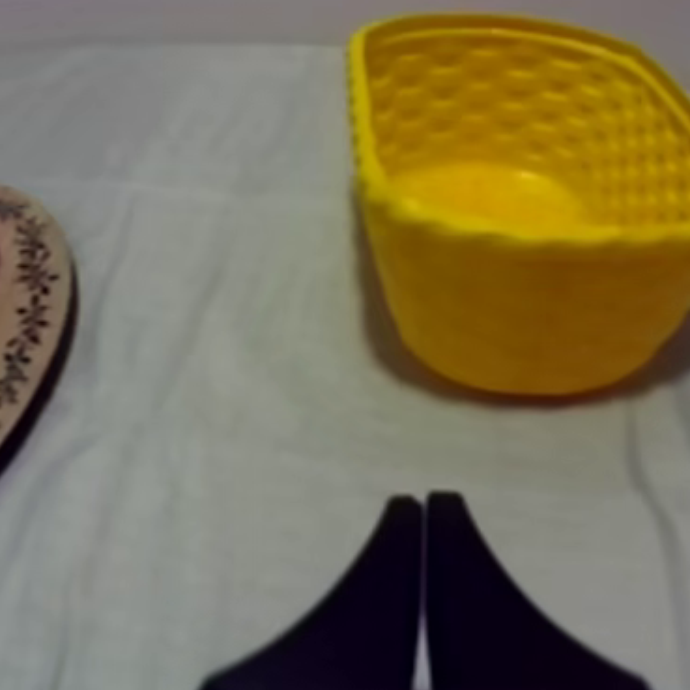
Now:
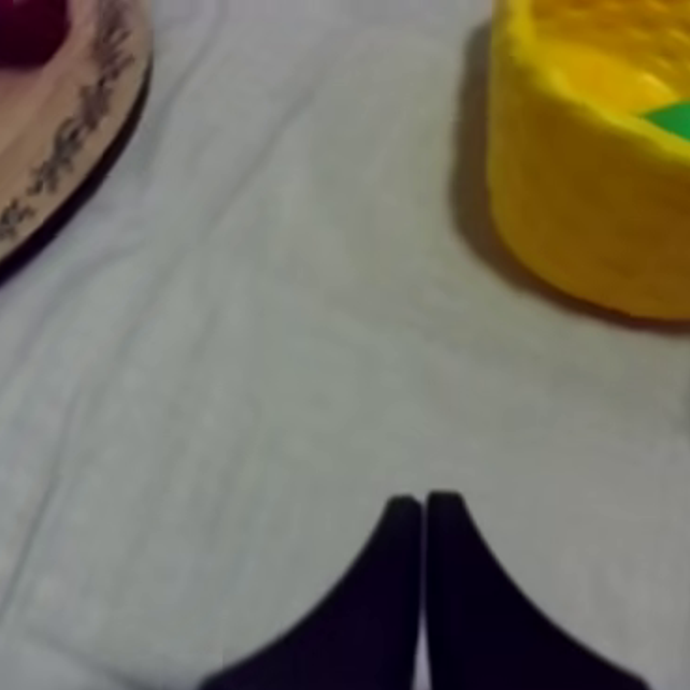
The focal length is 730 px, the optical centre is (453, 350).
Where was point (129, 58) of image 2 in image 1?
[55, 274]
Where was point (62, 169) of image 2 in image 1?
[17, 382]
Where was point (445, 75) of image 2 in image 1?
[340, 225]
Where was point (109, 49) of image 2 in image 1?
[35, 269]
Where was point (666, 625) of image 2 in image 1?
[655, 661]
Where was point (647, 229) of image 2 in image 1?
[534, 310]
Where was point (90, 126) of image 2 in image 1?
[33, 340]
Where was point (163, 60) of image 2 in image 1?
[85, 270]
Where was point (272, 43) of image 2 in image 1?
[179, 233]
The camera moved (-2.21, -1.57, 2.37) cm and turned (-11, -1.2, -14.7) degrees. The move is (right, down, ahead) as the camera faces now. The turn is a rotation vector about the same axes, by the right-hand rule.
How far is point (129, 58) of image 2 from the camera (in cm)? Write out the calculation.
Match in image 1: (55, 274)
Lens distortion: too large to triangulate
Depth by eye ≈ 30.2 cm
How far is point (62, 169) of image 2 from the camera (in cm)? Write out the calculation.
Match in image 1: (17, 382)
Lens distortion: too large to triangulate
Depth by eye ≈ 26.5 cm
